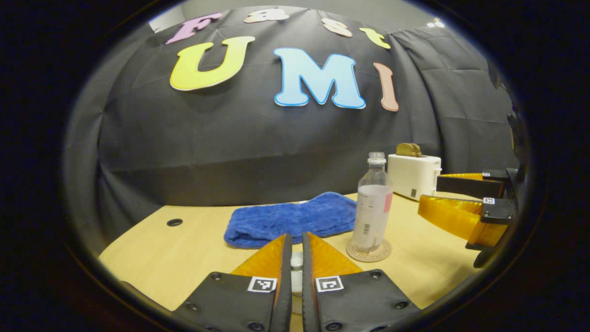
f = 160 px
- What's the camera depth reading for the white teapot lid near (296,266)?
[A] 16.4 cm
[B] 32.1 cm
[C] 8.4 cm
[D] 62.8 cm
- [C] 8.4 cm
- What's the camera depth reading for the point at (256,230)?
[A] 31.4 cm
[B] 139.7 cm
[C] 66.2 cm
[D] 14.9 cm
- [A] 31.4 cm
- What's the camera depth reading for the point at (278,205)?
[A] 16.1 cm
[B] 9.6 cm
[C] 26.9 cm
[D] 44.9 cm
- [D] 44.9 cm
- What's the camera depth reading for the point at (251,122)?
[A] 32.8 cm
[B] 51.0 cm
- [B] 51.0 cm
- What's the camera depth reading for the point at (196,177)?
[A] 93.9 cm
[B] 347.5 cm
[C] 180.7 cm
[D] 48.8 cm
- [D] 48.8 cm
